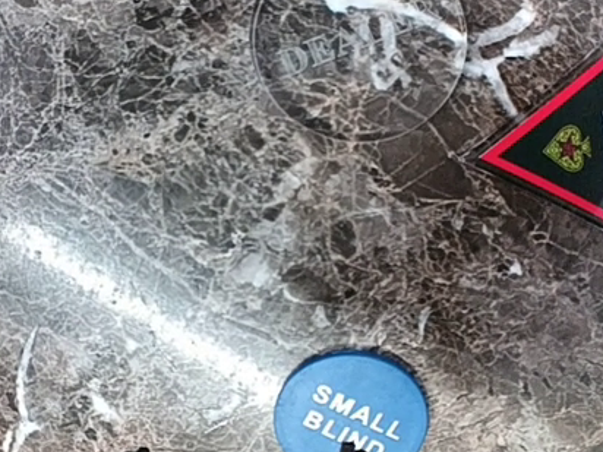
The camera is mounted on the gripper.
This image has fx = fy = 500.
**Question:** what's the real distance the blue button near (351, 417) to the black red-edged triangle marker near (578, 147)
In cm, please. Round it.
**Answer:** 10

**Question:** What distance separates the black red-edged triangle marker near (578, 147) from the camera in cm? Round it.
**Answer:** 12

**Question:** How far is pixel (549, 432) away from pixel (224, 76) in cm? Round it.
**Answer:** 15

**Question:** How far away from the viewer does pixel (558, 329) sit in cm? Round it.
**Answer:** 14

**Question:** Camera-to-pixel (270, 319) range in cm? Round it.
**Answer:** 15

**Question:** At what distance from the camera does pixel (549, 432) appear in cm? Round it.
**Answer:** 14

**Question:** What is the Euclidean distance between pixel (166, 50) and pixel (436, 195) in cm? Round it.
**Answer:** 9

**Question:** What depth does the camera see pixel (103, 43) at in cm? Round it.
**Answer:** 15

